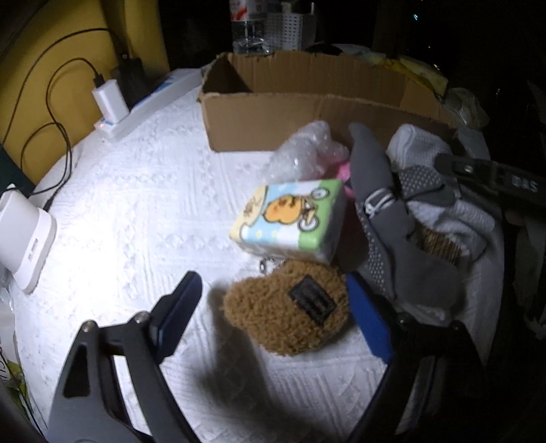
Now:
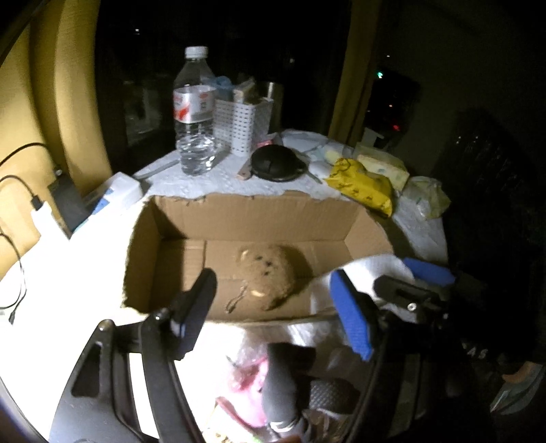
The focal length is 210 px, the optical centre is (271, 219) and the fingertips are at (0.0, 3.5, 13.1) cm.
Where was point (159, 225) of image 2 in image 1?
[229, 79]
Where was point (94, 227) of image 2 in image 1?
[154, 103]
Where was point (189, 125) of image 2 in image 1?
[246, 23]
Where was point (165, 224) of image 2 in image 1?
[235, 79]
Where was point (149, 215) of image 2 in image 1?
[221, 69]
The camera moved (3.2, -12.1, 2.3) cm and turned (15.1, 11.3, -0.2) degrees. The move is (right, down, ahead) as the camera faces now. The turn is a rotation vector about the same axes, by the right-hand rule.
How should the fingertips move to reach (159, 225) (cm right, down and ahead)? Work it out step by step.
Match in image 1: (229, 79)
Lens distortion: too large to triangulate
Estimated depth: about 22.0 cm
Right of the camera: about -13.1 cm
Down from the camera: about 0.7 cm
From the fingertips = (right, down, depth) - fingertips = (-13.1, 0.7, 22.0) - (0.0, 3.5, 13.1) = (-13.1, -2.8, 8.9) cm
Between the fingers? no
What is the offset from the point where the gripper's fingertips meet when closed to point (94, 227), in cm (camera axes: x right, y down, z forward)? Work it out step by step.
Match in image 1: (154, 103)
Lens distortion: too large to triangulate
Estimated depth: about 21.2 cm
Right of the camera: about -24.5 cm
Down from the camera: about 1.0 cm
From the fingertips = (right, down, depth) - fingertips = (-24.5, 1.0, 21.2) - (0.0, 3.5, 13.1) = (-24.5, -2.5, 8.1) cm
Between the fingers? no
